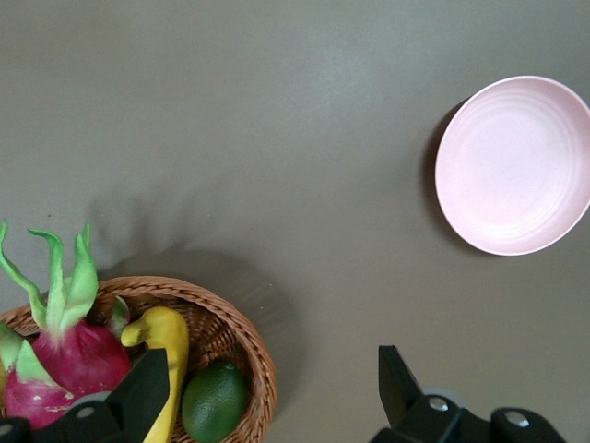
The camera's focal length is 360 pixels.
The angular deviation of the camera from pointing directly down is 10 degrees.
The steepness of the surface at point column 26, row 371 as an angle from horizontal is 17 degrees.
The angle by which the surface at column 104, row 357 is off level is 70 degrees.
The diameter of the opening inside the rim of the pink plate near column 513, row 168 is 194 mm.
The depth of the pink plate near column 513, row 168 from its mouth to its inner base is 16 mm.
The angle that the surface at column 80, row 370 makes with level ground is 43 degrees.
